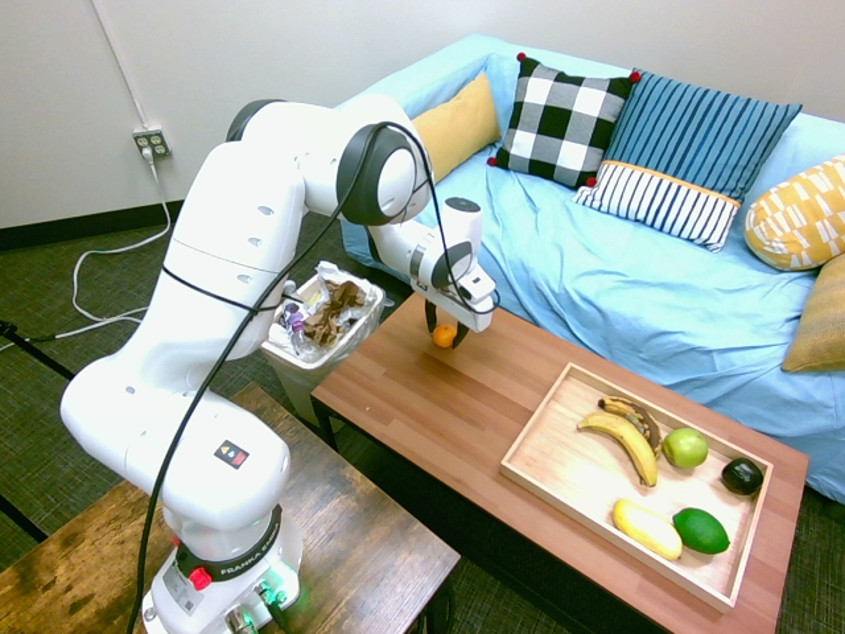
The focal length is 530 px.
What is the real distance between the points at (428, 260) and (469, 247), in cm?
8.3
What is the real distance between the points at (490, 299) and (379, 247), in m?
0.260
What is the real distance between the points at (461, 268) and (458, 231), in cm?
6.6
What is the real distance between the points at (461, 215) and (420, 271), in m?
0.123
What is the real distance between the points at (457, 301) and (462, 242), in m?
0.180
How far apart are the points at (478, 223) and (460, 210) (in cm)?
4.5
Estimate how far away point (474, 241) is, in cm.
98.3
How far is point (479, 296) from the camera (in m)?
1.029
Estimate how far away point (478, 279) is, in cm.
104.9
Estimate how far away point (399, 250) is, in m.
0.940
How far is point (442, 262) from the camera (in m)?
0.913
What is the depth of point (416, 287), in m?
1.160
